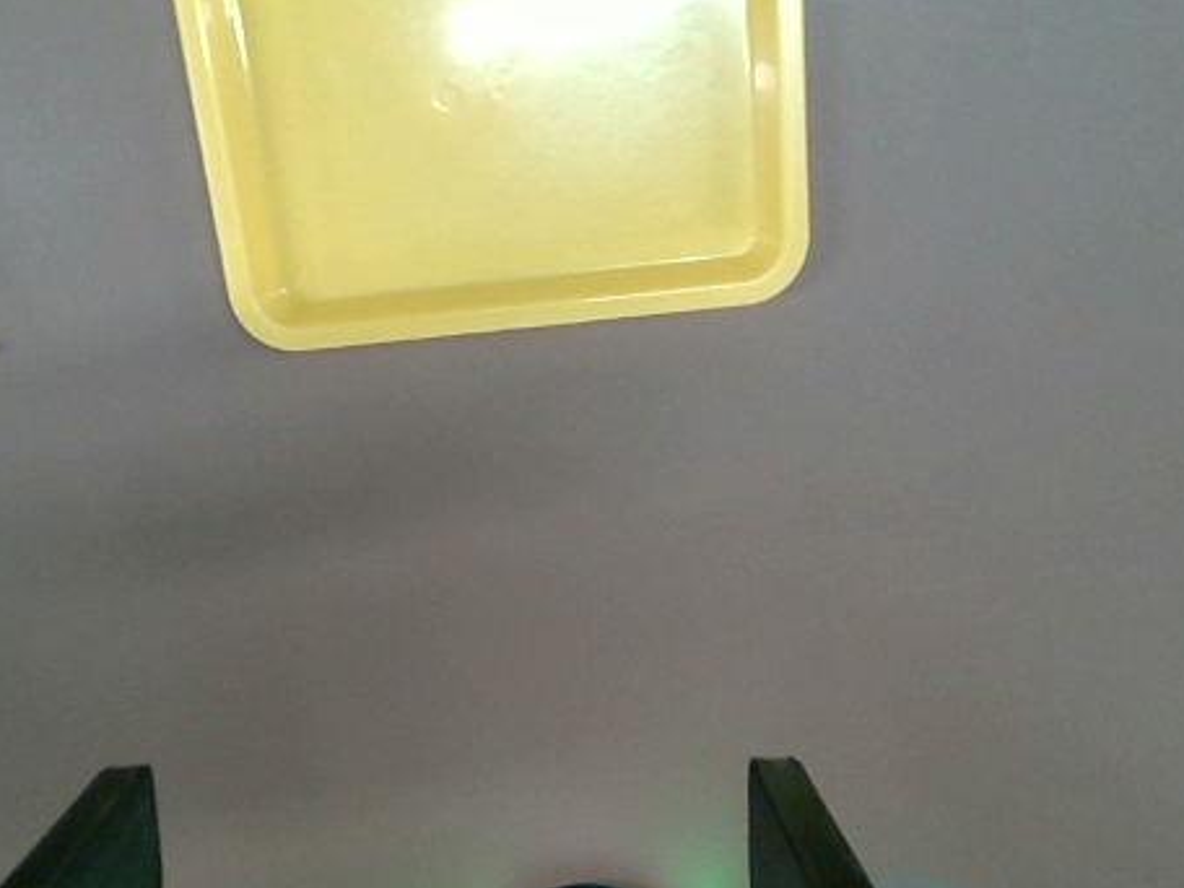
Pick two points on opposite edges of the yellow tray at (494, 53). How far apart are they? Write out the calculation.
Real span ~ 32.9 cm
Edge pixels: (196, 110), (800, 41)
Apparent span = sqrt((800 - 196)**2 + (110 - 41)**2) = 608 px
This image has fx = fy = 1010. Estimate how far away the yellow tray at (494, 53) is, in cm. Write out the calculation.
Depth = focal length * real span / apparent span = 1010 * 32.9 / 608 = 54.7 cm
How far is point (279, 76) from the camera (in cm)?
56.9
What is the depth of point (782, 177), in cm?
55.6
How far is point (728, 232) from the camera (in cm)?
59.0
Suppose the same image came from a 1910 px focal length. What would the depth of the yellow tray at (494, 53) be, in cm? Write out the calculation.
Depth = focal length * real span / apparent span = 1910 * 32.9 / 608 = 103.4 cm
